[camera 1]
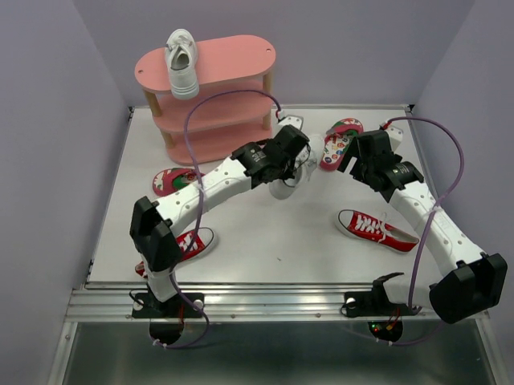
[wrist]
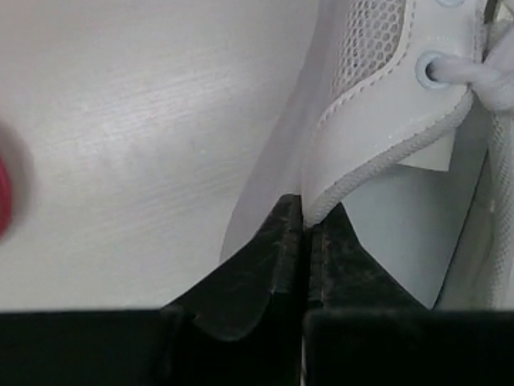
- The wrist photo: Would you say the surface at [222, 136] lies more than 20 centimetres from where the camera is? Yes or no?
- yes
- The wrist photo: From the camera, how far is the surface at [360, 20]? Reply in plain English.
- The camera is separated from the surface at [360, 20] by 12.5 centimetres.
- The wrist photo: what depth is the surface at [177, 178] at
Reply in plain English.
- The camera's distance to the surface at [177, 178] comes out to 35.4 centimetres.
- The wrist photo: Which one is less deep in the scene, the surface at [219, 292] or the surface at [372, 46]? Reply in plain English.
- Comparing the surface at [219, 292] with the surface at [372, 46], the nearer to the camera is the surface at [219, 292].
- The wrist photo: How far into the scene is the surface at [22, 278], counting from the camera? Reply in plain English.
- The camera sees the surface at [22, 278] at a depth of 37.4 centimetres.
